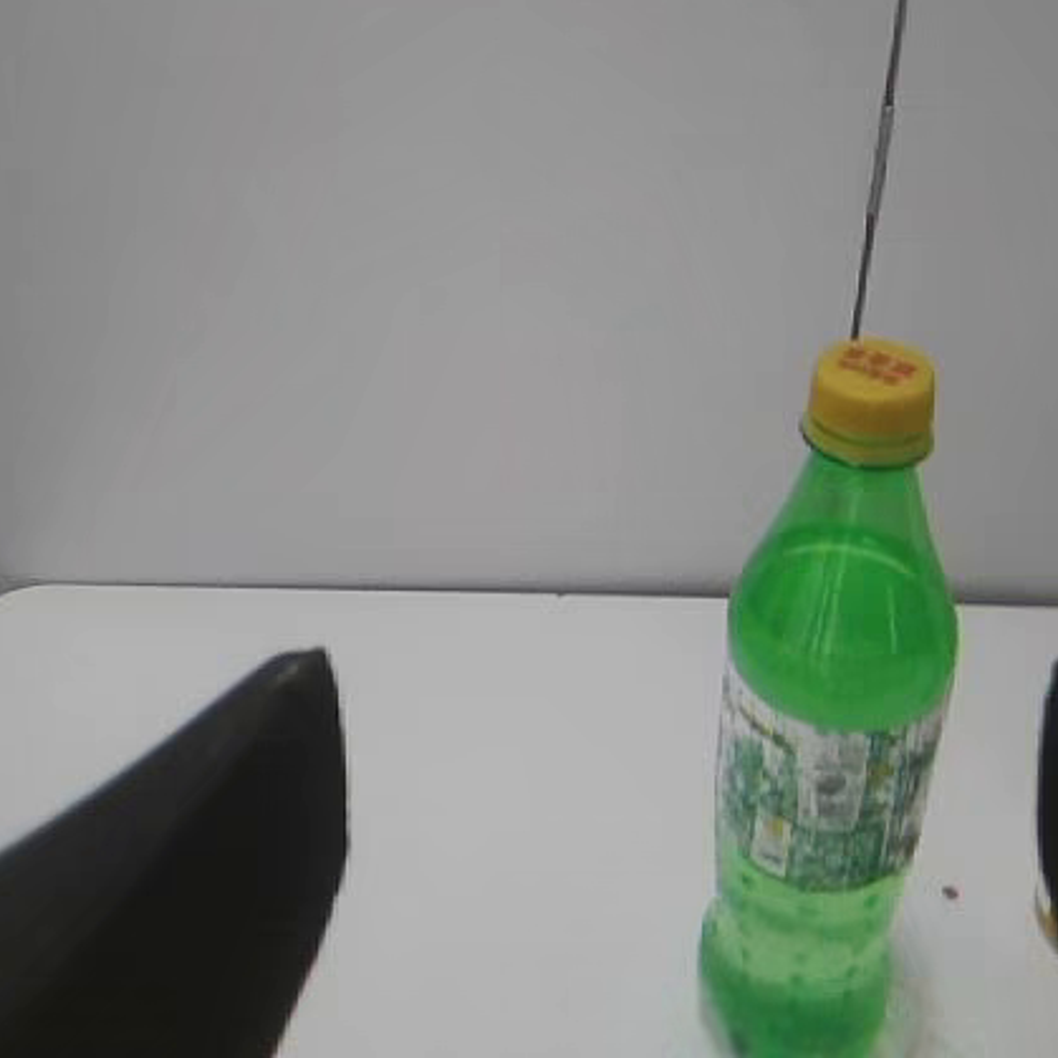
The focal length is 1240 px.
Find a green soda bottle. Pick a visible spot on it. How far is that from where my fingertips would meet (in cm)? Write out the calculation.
Where the fingertips would meet: at (691, 751), depth ~ 12.0 cm
Green soda bottle: at (839, 705), depth ~ 29.2 cm
Forward = object depth - fingertip depth = 29.2 - 12.0 = 17.2 cm
Right of the fingertips ~ 3.8 cm
Down from the fingertips ~ 3.6 cm
Total distance = sqrt(forward**2 + right**2 + down**2) = sqrt(17.2**2 + 3.8**2 + 3.6**2) = 18.0 cm
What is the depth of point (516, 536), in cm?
60.1
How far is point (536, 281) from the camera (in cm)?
53.6
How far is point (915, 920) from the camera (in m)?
0.458
